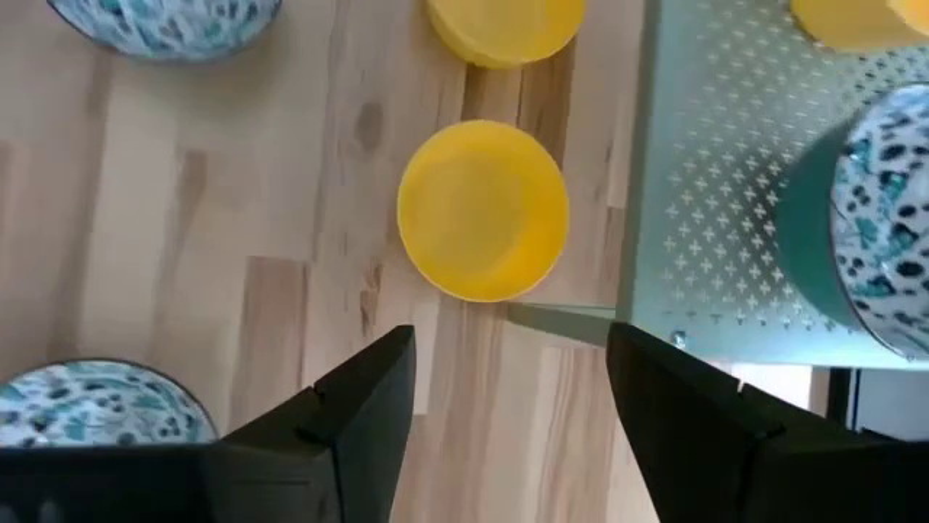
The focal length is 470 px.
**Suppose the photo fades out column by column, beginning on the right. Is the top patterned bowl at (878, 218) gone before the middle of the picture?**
yes

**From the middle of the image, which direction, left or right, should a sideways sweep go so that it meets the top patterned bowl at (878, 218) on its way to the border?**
right

